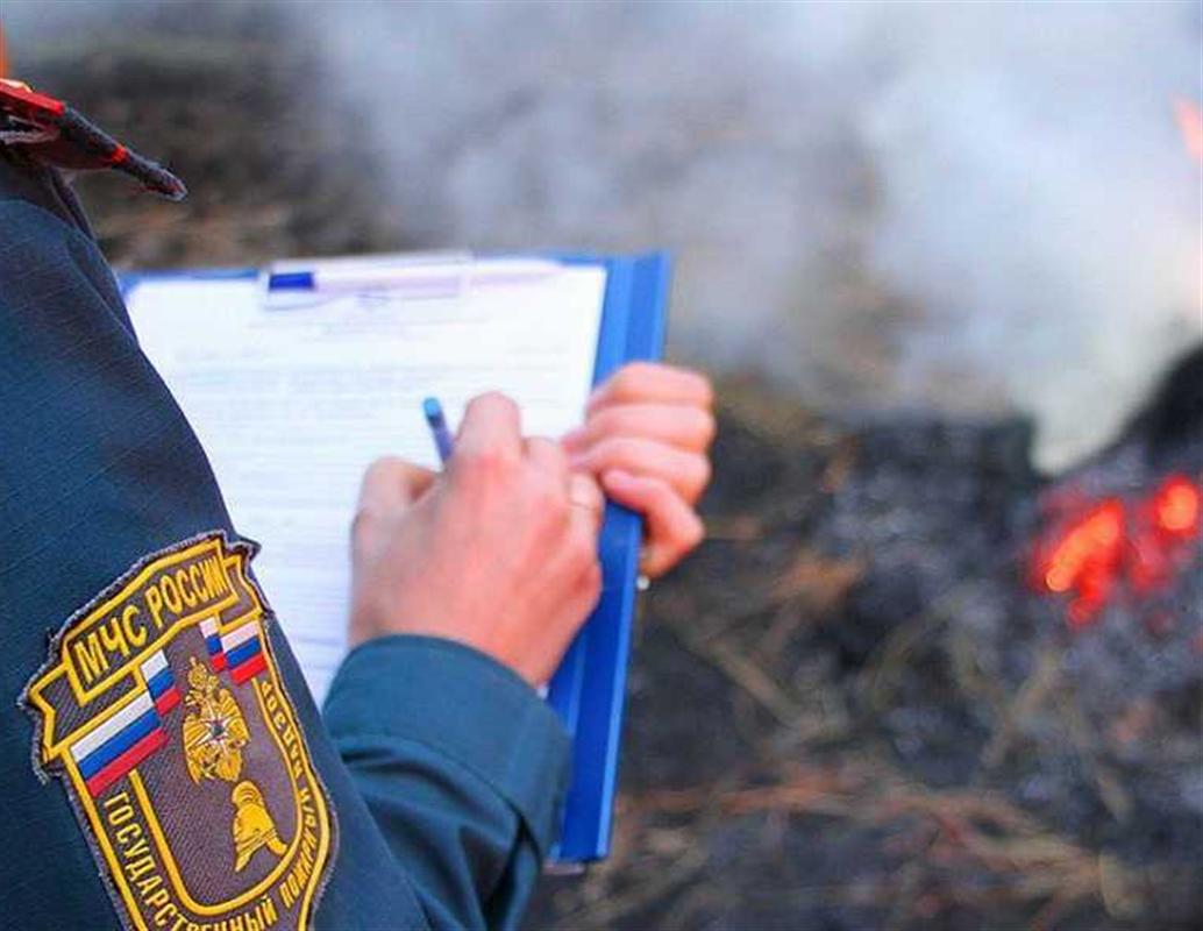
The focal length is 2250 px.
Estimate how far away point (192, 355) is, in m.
0.968
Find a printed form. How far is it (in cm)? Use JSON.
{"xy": [356, 400], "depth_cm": 94.3}
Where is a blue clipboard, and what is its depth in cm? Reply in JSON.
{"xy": [621, 546], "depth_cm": 89.5}
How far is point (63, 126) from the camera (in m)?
0.647
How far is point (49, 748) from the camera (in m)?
0.617
